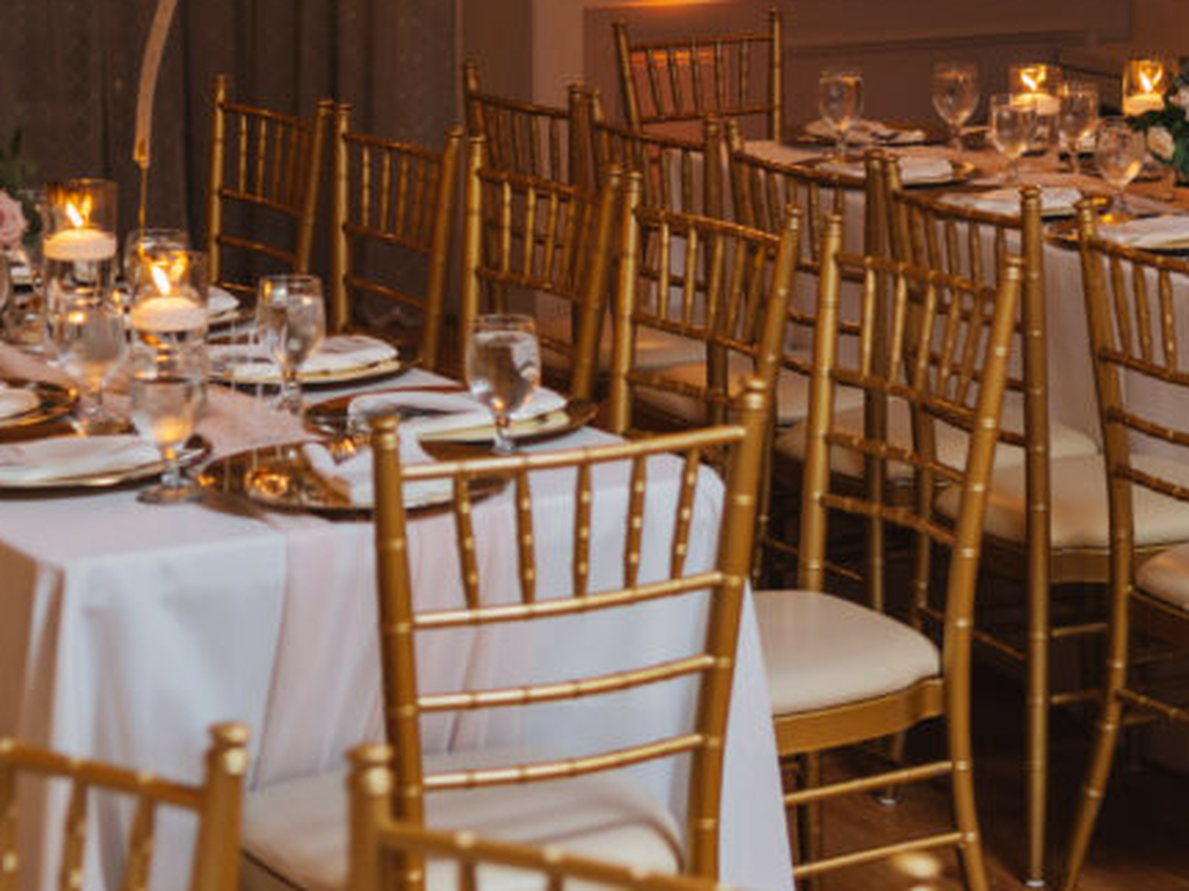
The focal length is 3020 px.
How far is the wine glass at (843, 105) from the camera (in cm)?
598.0
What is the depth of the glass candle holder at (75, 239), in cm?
420.3
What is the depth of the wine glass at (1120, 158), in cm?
534.4
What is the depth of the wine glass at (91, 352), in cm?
359.0
